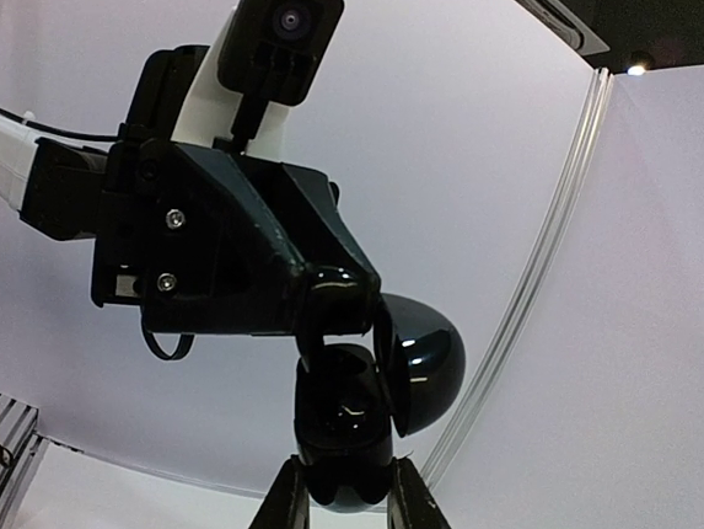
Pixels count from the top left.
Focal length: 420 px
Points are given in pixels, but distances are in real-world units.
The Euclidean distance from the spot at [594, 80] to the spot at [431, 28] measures 0.363 m.
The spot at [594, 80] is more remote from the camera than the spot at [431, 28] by 0.106 m.
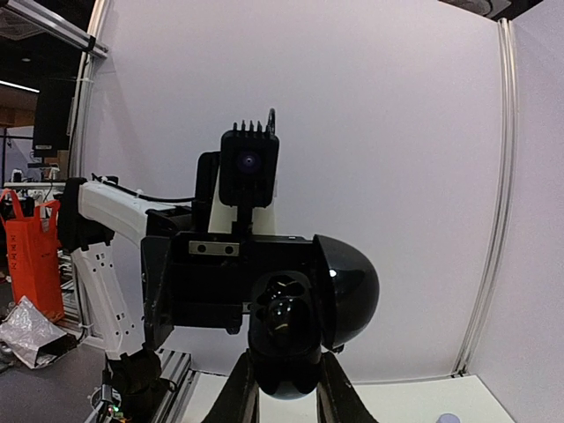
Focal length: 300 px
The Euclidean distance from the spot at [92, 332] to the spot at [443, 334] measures 0.925 m.
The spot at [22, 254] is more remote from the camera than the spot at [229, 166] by 0.381 m.
